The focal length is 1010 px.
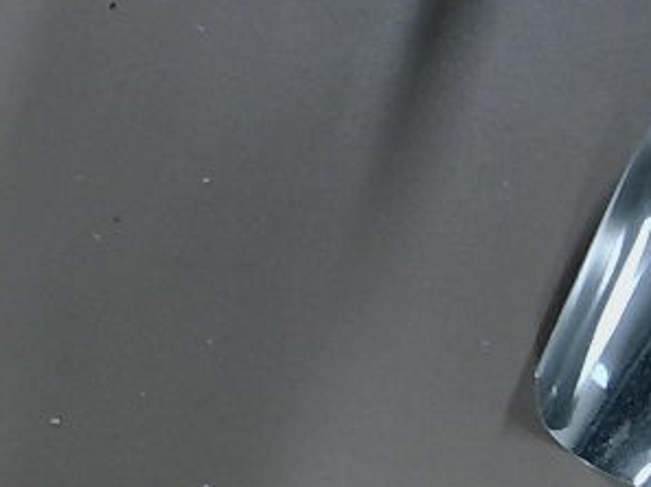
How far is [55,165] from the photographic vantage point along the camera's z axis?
13.62 inches

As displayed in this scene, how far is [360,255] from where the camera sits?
0.34 metres

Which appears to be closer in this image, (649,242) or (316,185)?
(649,242)

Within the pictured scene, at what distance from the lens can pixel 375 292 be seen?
1.124ft

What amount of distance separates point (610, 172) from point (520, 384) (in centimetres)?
7.8

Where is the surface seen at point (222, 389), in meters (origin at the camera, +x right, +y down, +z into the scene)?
(-0.035, 0.049, 0.338)

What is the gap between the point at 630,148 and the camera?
350mm

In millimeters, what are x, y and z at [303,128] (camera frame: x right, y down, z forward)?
(-8, -39, 349)

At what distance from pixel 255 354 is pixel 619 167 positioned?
138mm

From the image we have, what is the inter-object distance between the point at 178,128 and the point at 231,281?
0.181 ft

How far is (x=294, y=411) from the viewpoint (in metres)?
0.34

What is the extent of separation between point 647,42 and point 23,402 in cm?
24.4

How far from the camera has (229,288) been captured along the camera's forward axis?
342mm

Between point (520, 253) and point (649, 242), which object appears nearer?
point (649, 242)

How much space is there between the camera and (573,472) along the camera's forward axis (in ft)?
1.11

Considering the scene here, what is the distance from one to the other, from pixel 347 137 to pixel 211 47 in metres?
0.06

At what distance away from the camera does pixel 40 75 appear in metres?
0.35

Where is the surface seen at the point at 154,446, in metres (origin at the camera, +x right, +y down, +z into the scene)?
(-0.058, 0.068, 0.336)

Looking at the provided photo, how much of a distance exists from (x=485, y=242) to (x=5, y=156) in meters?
0.17

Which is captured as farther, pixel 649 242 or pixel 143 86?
pixel 143 86

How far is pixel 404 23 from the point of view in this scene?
13.90 inches
